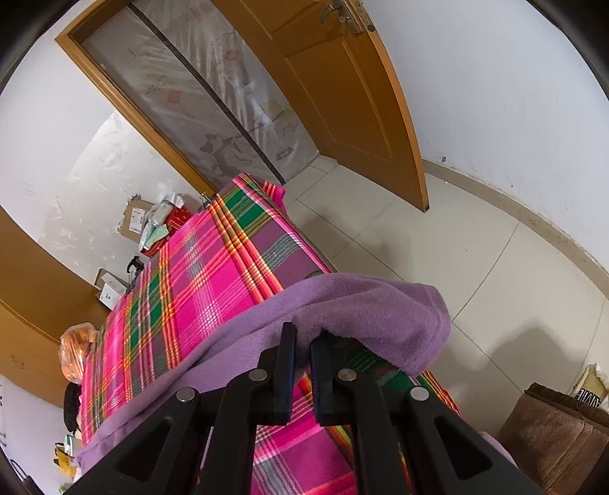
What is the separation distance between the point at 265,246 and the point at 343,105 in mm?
966

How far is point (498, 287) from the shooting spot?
24.72 inches

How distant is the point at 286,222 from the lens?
0.847ft

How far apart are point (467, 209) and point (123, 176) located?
1.706m

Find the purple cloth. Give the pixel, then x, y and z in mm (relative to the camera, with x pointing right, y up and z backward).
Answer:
(362, 308), at (31, -22, -115)

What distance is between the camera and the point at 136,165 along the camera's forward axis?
2.975 ft

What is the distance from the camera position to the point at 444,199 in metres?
0.928

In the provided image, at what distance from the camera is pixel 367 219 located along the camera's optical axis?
1113mm

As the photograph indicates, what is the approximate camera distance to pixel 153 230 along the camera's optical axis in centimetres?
96.1

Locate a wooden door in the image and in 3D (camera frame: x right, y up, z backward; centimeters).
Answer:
(342,88), at (16.9, 73.9, -74.8)

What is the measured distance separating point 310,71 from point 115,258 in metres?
1.488

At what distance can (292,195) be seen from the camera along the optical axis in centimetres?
153.3

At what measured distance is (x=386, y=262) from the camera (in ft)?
3.096

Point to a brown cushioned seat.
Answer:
(560, 437)

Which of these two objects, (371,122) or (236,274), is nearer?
(236,274)

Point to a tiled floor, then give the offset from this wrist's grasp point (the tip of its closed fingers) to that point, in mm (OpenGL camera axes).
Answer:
[475,248], offset (697, 111, -618)

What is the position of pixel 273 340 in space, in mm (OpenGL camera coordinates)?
(-18, -46, -140)

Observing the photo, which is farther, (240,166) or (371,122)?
(240,166)

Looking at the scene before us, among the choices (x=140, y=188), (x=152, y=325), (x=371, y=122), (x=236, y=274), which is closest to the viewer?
(x=236, y=274)

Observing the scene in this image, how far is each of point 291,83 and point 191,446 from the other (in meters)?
1.493

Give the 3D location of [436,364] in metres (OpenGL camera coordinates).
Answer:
(0.451, -0.327, -0.638)
